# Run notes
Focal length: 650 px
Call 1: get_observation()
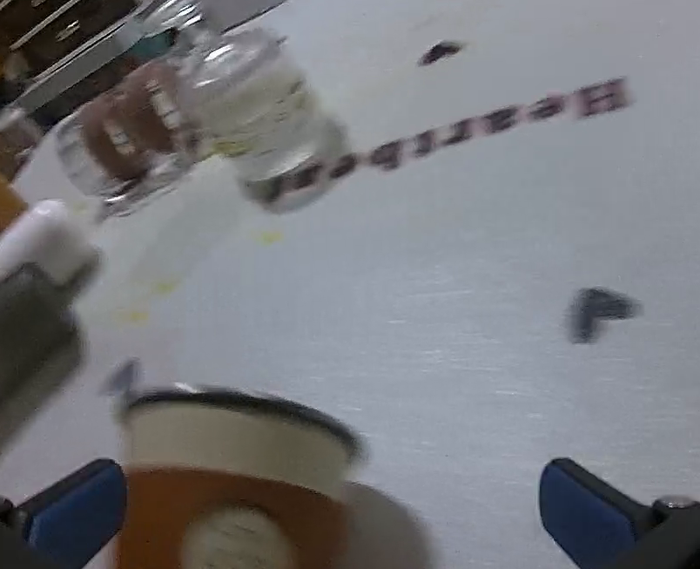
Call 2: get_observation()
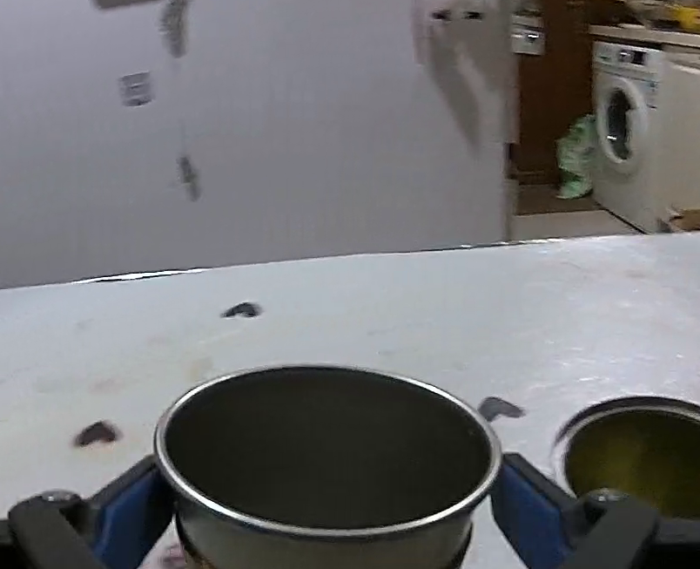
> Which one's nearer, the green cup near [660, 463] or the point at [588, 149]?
The green cup near [660, 463].
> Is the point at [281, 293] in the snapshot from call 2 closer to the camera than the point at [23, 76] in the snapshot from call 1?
Yes.
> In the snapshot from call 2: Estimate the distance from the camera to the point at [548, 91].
3.053 m.
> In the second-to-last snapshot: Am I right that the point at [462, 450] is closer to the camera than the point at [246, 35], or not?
Yes.
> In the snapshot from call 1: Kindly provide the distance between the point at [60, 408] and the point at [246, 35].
0.253 m.
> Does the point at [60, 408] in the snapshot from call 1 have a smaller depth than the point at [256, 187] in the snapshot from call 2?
Yes.
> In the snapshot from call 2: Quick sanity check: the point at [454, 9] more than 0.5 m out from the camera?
Yes.
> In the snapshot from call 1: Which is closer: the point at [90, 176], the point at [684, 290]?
The point at [684, 290].
